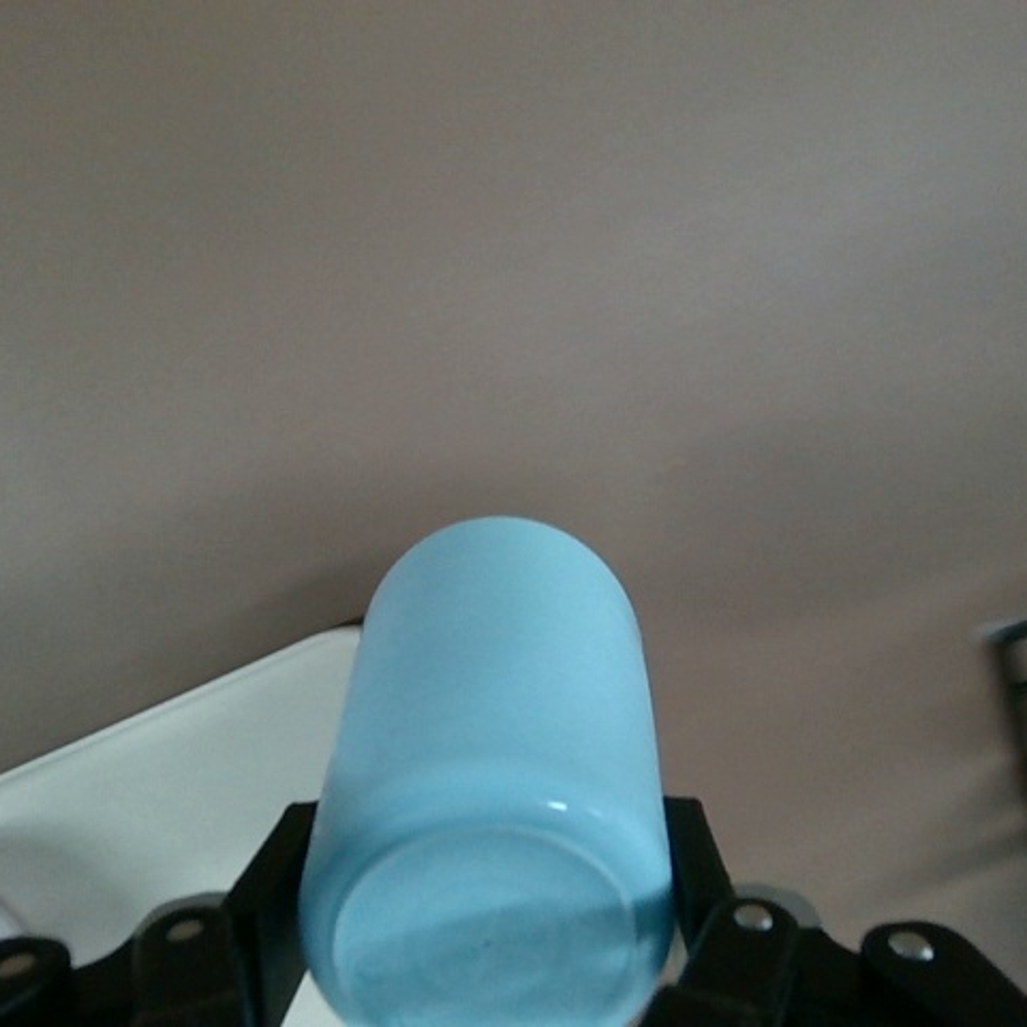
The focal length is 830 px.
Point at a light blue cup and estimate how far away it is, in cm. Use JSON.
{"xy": [486, 876], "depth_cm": 11.5}
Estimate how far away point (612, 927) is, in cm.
11.8
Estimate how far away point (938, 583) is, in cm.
35.0
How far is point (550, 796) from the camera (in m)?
0.12
